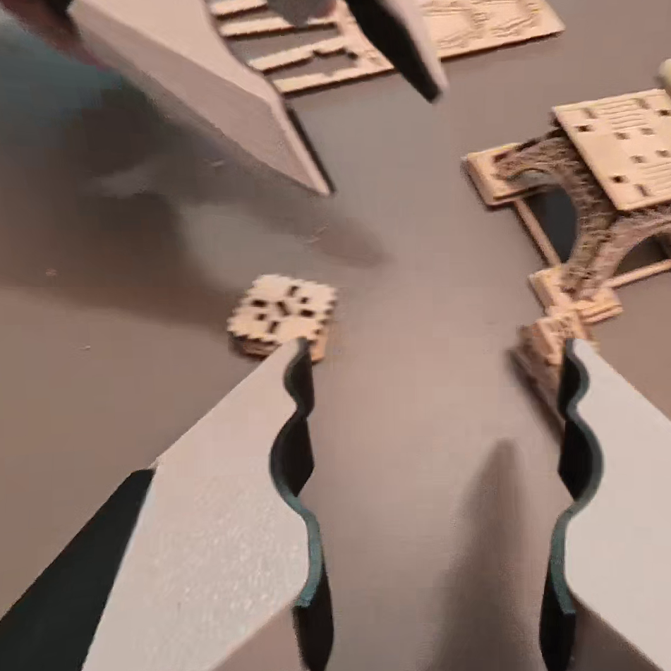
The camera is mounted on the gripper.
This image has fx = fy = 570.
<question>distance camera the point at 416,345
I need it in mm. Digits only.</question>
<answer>193</answer>
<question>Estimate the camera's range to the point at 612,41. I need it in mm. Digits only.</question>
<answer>268</answer>
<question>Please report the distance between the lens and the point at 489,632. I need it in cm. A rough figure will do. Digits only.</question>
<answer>15</answer>
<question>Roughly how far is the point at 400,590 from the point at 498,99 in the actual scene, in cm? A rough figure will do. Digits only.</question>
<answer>21</answer>
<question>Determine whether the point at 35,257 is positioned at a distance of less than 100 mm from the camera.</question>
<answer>No.</answer>
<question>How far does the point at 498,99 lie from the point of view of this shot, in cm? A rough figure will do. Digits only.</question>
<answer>25</answer>
